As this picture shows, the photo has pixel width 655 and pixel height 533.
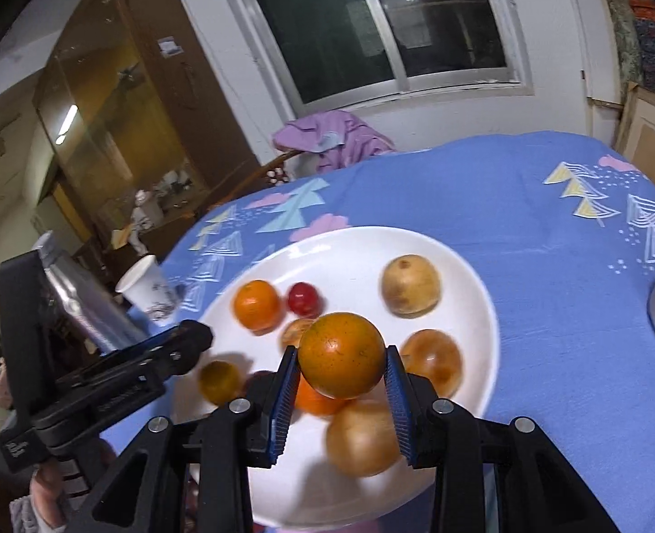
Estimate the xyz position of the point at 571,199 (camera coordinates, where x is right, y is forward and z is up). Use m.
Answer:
(0.277, 0.223, 0.083)

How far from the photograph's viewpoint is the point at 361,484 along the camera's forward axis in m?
0.121

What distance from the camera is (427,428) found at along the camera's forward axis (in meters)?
0.067

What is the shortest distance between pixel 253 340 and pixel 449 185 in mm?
295

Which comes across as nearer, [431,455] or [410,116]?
[431,455]

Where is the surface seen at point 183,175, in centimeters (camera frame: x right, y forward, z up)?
(-78.3, 132.4, 50.3)

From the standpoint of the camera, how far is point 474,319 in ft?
0.521

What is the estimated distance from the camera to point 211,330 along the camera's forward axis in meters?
0.184

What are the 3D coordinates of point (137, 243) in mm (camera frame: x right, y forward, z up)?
(-967, 1178, 131)

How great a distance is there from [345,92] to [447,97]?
0.483 metres

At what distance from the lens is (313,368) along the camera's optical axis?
108mm

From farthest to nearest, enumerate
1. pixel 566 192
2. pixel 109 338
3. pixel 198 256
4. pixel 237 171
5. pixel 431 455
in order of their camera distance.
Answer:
pixel 237 171
pixel 198 256
pixel 109 338
pixel 566 192
pixel 431 455

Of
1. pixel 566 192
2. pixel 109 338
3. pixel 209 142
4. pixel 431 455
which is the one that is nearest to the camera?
pixel 431 455

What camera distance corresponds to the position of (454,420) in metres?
0.065

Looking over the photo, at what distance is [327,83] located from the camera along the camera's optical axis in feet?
3.869

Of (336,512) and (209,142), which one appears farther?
(209,142)

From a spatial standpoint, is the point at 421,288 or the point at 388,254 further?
the point at 388,254

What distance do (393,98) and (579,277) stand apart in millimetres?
1196

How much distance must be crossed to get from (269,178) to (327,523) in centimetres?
112.8

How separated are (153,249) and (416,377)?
1415 mm

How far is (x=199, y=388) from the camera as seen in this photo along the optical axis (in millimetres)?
189

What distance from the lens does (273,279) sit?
0.937 feet

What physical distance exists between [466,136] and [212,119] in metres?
1.130
